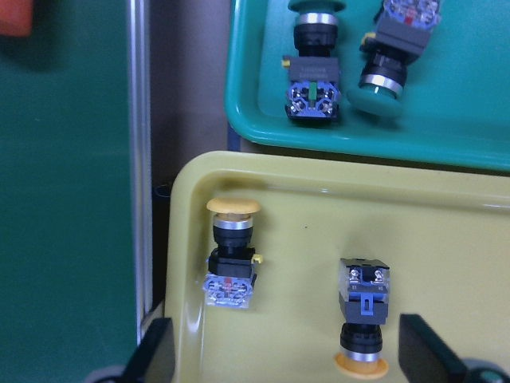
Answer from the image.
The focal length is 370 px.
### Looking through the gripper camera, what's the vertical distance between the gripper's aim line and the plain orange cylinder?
up by 15.5 cm

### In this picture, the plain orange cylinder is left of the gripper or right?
left

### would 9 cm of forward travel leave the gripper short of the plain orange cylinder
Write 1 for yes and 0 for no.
0

